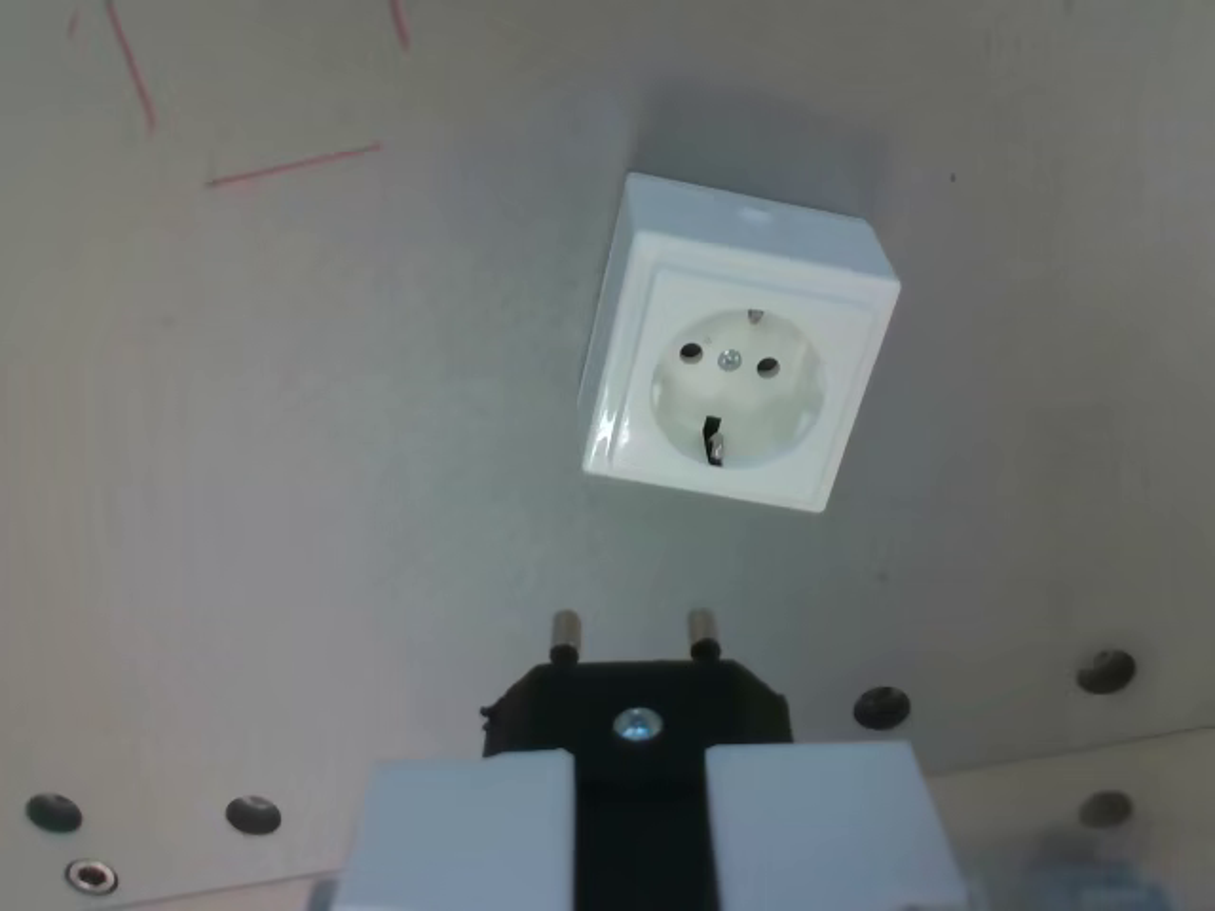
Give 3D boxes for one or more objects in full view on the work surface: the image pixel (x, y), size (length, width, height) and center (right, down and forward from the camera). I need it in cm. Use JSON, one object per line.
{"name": "white power socket", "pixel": [737, 338], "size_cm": [5.9, 5.9, 5.0], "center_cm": [2.7, -2.9, 27.9]}

